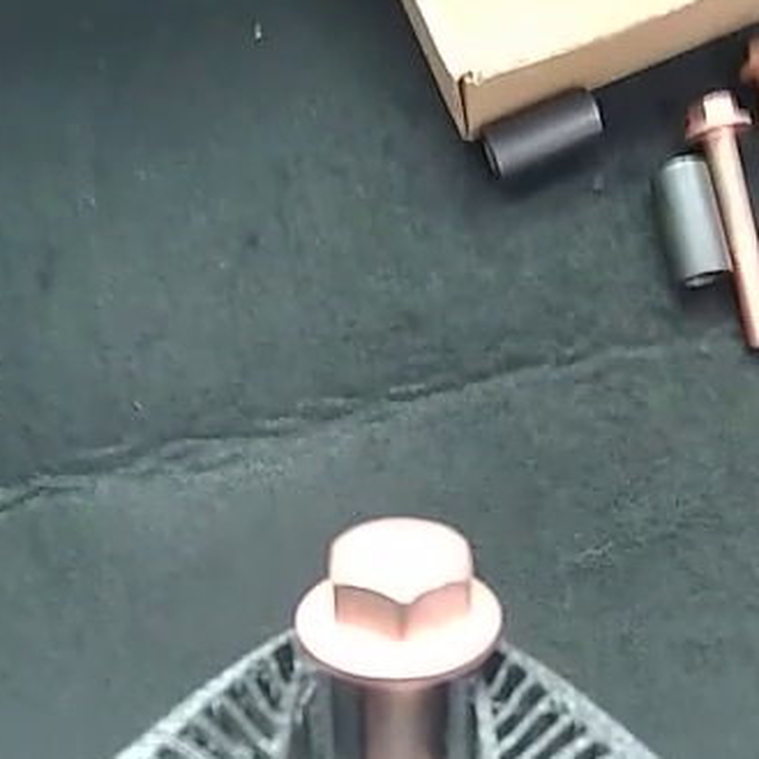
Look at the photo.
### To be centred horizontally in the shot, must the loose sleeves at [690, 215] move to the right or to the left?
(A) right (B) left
(B)

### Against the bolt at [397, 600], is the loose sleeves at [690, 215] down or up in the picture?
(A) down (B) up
(B)

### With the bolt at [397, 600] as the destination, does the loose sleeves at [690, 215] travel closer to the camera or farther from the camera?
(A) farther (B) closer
(B)

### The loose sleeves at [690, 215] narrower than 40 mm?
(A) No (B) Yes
(B)

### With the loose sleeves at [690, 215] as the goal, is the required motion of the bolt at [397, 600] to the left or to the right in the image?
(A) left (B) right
(B)

